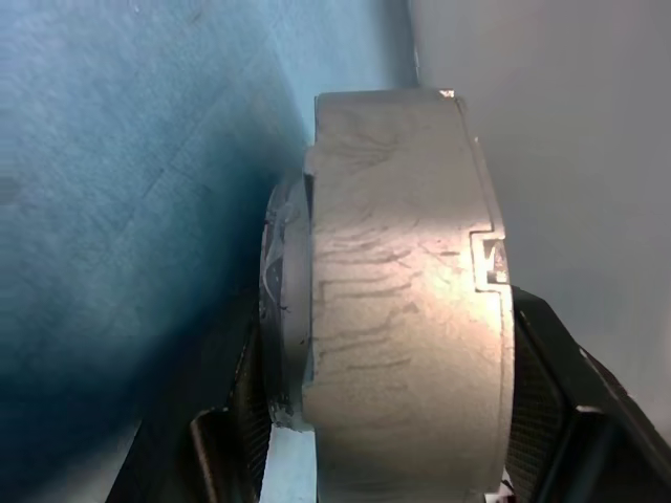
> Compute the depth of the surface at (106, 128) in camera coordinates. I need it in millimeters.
72 millimeters
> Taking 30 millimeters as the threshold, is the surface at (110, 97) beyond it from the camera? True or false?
True
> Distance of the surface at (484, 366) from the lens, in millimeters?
61 millimeters
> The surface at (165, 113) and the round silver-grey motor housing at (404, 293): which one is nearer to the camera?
The round silver-grey motor housing at (404, 293)
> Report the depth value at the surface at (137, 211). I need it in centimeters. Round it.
8 centimeters
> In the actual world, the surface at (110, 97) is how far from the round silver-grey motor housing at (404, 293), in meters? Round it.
0.06 meters
